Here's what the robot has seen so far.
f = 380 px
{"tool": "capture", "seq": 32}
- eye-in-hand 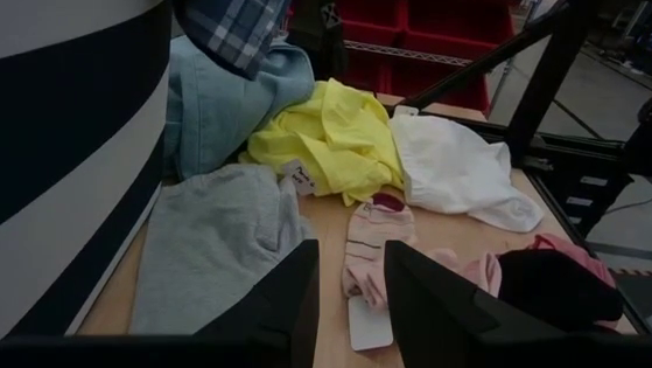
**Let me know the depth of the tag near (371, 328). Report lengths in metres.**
Roughly 0.325 m from the viewpoint.

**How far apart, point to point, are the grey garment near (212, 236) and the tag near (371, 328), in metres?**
0.182 m

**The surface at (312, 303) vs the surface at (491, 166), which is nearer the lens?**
The surface at (312, 303), by the look of it.

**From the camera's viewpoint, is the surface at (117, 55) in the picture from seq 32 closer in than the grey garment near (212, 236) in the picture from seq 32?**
Yes.

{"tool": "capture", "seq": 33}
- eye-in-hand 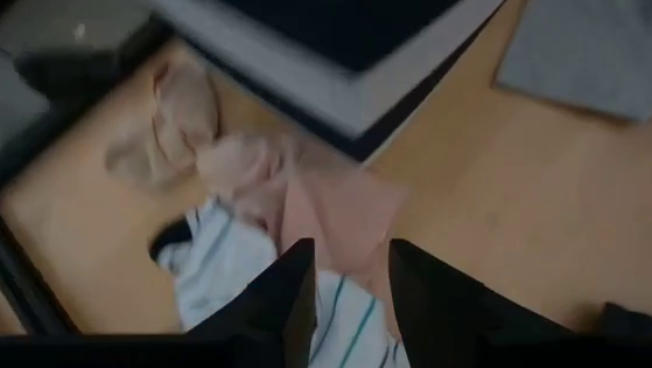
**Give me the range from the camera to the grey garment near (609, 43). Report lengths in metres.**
About 0.321 m.

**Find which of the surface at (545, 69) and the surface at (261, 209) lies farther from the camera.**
It would be the surface at (545, 69).

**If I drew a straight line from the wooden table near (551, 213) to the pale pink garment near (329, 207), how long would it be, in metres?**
About 0.166 m apart.

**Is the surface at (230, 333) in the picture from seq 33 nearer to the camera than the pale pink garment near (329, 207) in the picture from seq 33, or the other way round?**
Looks like the surface at (230, 333) in the picture from seq 33.

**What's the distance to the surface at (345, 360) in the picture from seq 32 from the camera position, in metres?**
It's 0.301 m away.

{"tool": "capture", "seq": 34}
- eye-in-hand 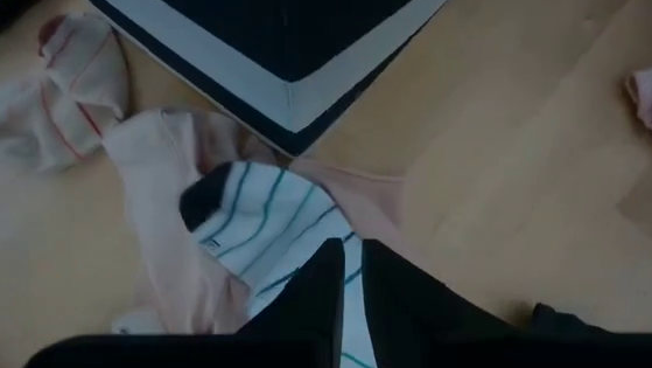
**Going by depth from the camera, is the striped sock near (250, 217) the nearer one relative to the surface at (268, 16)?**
No.

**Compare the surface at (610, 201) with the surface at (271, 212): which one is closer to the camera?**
The surface at (271, 212) is closer to the camera.

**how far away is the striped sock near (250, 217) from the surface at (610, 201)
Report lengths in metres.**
0.261 m or so.

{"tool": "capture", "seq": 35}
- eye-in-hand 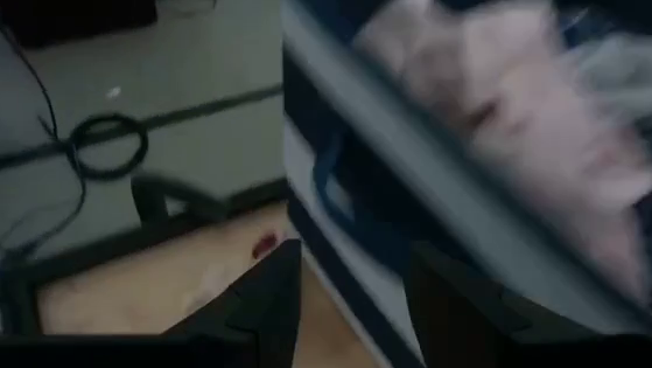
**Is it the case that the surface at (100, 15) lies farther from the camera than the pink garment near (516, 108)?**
Yes.

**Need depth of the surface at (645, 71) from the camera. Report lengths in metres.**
Roughly 0.305 m from the viewpoint.

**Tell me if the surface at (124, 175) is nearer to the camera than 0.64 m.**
No.

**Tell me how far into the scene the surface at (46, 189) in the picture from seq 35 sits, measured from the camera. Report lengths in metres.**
Somewhere near 1.237 m.

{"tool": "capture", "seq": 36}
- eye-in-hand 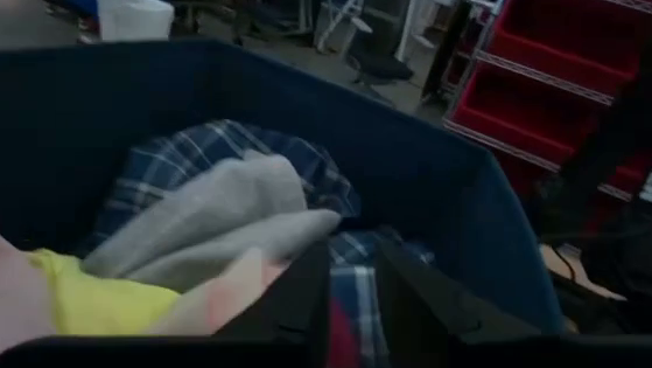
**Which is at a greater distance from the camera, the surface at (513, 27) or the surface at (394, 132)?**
The surface at (513, 27), by depth.

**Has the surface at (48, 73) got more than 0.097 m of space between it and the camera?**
Yes.

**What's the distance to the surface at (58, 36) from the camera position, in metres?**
The depth is 2.803 m.

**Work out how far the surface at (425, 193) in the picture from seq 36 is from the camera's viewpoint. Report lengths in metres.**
Approximately 0.294 m.

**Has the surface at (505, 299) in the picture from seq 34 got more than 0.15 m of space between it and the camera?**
Yes.

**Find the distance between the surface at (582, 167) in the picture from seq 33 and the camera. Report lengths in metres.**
Its depth is about 0.291 m.

